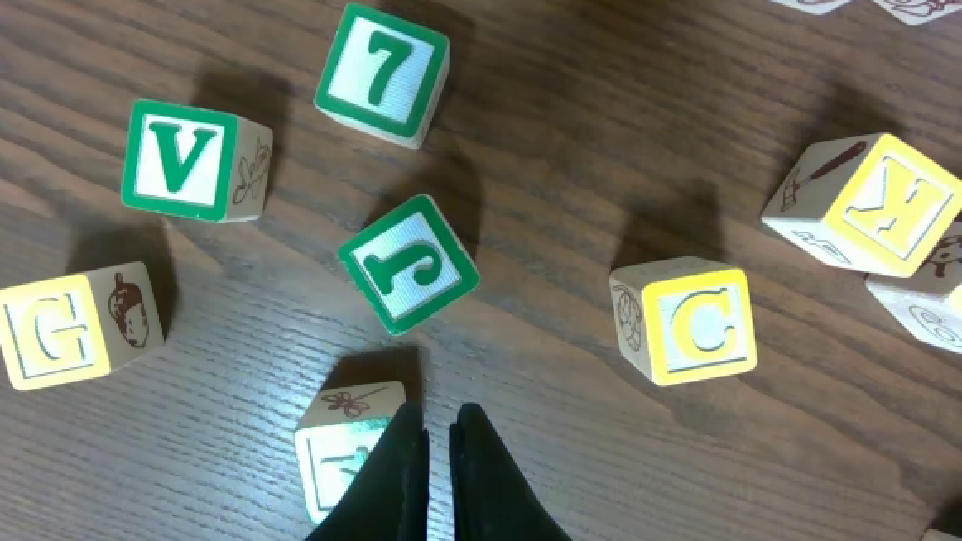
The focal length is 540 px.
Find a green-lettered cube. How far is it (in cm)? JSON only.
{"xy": [197, 149], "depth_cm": 14.7}
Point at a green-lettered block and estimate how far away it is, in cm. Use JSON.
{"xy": [408, 262], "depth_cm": 14.9}
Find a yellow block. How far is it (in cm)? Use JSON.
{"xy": [43, 310], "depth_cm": 15.2}
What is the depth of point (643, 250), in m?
0.178
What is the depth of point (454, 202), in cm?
17.8
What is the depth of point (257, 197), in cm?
17.0
